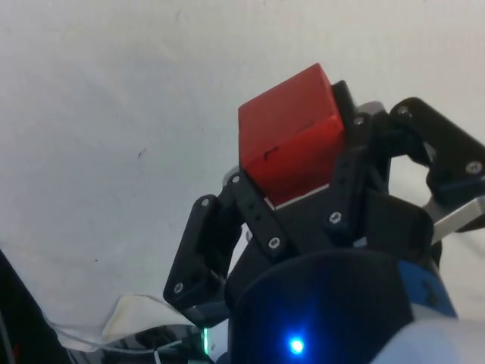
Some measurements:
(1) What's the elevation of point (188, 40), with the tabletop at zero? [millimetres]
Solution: 0 mm.
